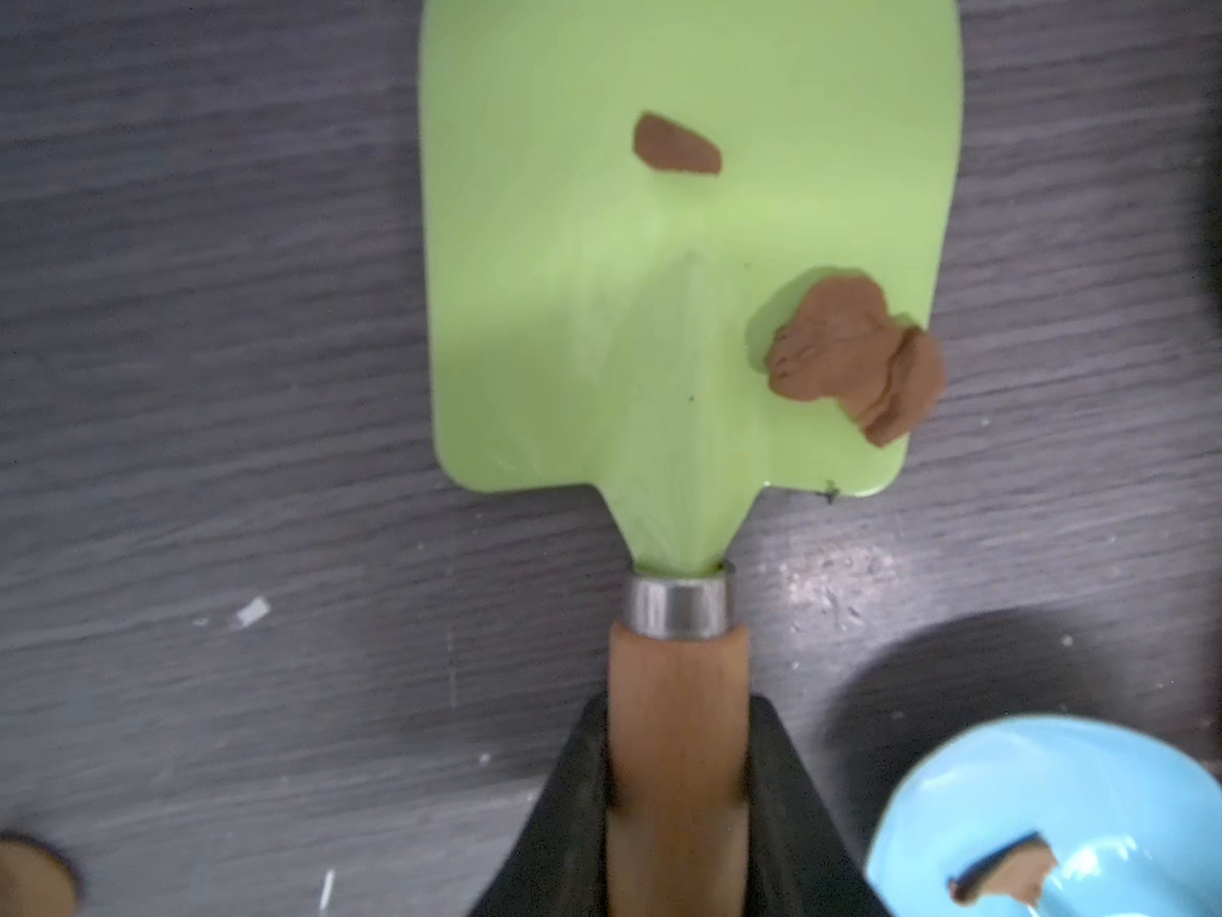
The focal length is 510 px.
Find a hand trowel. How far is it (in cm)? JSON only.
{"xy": [611, 278], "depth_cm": 7.4}
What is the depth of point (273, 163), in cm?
6.8
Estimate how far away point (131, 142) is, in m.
0.066
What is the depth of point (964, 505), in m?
0.088
